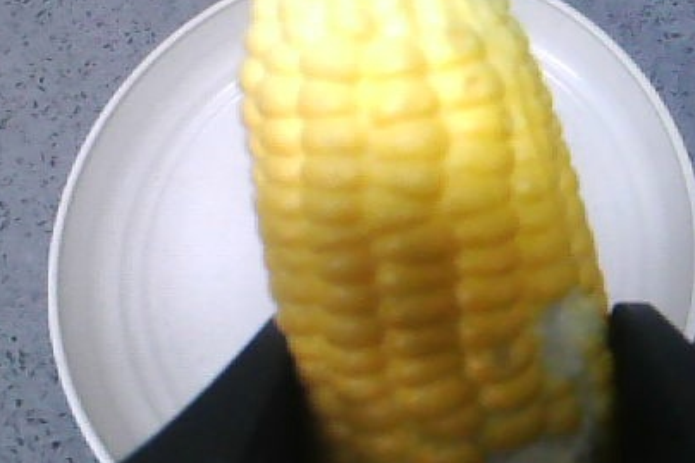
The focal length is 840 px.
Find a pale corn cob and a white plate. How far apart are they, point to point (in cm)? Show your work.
Pale corn cob: at (394, 171), depth: about 9.1 cm
White plate: at (153, 222), depth: about 26.8 cm
Offset in the image plane: about 9.1 cm
Depth offset = 26.8 - 9.1 = 17.7 cm
Total distance = sqrt(offset in the image plane^2 + depth offset^2) = sqrt(9.1^2 + 17.7^2) = 19.9 cm
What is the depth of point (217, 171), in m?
0.276
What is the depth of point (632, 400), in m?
0.090
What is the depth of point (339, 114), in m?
0.092
